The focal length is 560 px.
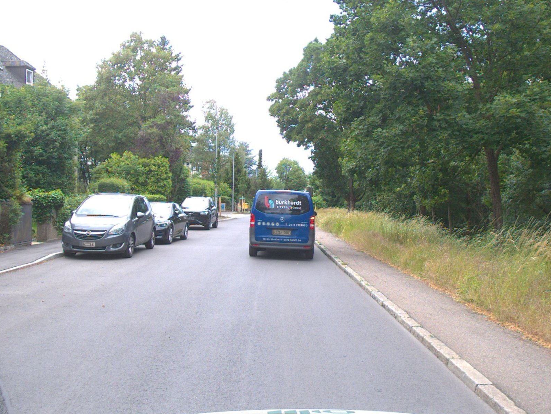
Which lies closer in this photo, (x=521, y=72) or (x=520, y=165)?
(x=521, y=72)

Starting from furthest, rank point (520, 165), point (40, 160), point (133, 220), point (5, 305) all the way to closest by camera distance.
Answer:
point (40, 160) > point (520, 165) > point (133, 220) > point (5, 305)

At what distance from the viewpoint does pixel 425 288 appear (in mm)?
10160

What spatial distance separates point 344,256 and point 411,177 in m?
4.11

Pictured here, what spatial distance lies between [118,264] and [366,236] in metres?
8.68

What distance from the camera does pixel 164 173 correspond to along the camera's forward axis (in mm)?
42606

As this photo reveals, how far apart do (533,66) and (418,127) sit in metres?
3.86

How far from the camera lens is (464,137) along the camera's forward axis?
1517 centimetres

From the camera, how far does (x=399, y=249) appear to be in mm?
14728

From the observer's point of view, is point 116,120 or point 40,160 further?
point 116,120

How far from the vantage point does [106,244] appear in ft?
45.3

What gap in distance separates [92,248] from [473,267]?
9.12 meters

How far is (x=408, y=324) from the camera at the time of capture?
7.17 meters

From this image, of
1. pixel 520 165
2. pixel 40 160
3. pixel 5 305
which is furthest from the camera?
pixel 40 160

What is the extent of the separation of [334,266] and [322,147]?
39.0 m

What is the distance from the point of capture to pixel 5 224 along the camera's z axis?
15085 millimetres

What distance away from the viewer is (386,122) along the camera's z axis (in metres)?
17.4

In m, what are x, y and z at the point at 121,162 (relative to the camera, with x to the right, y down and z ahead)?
(-11.77, -3.24, 42.68)

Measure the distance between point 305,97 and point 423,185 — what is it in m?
32.8

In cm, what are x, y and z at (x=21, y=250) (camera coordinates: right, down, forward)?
(-661, 108, 1458)

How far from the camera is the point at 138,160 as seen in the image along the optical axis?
4172 centimetres

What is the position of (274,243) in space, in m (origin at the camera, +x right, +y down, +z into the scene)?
(-0.02, 0.92, 14.79)

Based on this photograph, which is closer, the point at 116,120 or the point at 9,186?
the point at 9,186
